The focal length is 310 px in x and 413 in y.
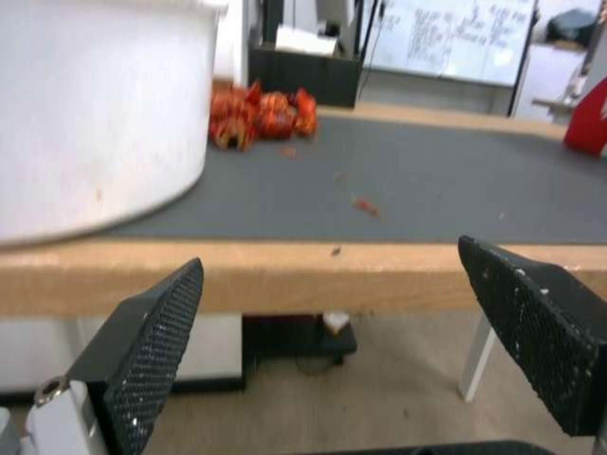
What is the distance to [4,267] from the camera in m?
0.138

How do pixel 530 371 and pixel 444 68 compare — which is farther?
pixel 444 68

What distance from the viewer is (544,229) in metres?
0.226

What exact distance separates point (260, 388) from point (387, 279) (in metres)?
1.010

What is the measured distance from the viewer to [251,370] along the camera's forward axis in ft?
3.708

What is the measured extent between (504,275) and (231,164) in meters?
0.226

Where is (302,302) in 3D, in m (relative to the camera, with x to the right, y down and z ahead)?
(0.000, 0.029, 0.164)

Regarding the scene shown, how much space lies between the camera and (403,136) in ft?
1.508

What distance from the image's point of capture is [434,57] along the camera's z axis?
261.6cm

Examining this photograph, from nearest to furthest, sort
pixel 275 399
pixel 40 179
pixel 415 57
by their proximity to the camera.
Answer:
pixel 40 179
pixel 275 399
pixel 415 57

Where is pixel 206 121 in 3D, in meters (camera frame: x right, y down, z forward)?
(-0.068, -0.057, 0.216)

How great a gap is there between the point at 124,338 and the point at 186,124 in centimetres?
13.2

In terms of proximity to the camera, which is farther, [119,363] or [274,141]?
[274,141]

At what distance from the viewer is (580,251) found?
0.206m

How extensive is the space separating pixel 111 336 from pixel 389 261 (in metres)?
0.136

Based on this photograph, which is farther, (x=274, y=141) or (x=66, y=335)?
(x=66, y=335)

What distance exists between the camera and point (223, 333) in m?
0.979

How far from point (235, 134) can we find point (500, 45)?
10.498 feet

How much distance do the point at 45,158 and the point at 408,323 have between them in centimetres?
146.4

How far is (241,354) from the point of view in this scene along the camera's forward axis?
102.0 cm

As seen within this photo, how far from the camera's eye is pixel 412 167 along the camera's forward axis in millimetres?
325

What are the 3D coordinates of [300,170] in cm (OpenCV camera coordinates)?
(-0.3, -3.9, 27.6)

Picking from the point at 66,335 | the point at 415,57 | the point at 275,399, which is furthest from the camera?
the point at 415,57
